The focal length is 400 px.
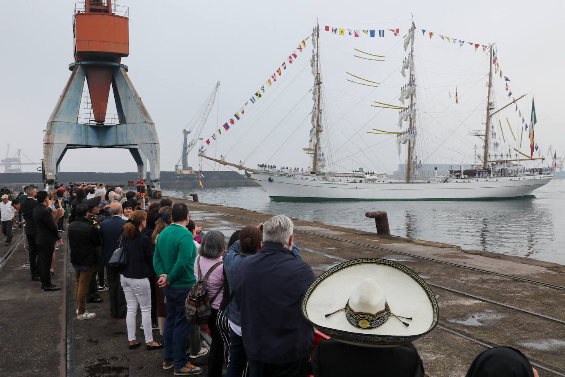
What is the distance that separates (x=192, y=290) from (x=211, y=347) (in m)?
0.58

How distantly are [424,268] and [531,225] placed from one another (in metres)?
25.7

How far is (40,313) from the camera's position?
624cm

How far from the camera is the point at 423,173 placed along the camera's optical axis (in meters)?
67.8

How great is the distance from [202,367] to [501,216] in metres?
38.8

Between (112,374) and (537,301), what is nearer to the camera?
(112,374)

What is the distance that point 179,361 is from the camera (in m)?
4.25

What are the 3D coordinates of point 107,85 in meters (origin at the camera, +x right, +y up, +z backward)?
(-14.40, 8.50, -32.81)

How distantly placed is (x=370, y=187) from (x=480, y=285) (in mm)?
54030

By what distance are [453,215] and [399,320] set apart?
40.4 metres

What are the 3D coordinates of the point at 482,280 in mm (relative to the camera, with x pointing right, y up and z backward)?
(4214, -1932, -8359)

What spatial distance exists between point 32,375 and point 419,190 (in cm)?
6346

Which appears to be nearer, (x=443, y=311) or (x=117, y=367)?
(x=117, y=367)

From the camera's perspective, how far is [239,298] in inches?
115

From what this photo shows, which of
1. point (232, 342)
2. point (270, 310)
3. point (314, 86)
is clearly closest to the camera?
point (270, 310)

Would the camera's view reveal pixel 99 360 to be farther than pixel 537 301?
No

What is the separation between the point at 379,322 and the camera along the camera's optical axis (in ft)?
6.55

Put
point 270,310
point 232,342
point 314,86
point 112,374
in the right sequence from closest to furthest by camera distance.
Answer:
point 270,310, point 232,342, point 112,374, point 314,86

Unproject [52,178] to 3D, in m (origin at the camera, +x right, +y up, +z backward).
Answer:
(-17.36, 0.79, -30.06)

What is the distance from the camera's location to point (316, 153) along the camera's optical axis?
60344mm

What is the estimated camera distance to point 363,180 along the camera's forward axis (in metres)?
61.7

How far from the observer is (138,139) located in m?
32.6

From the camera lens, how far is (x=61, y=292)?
7383 mm
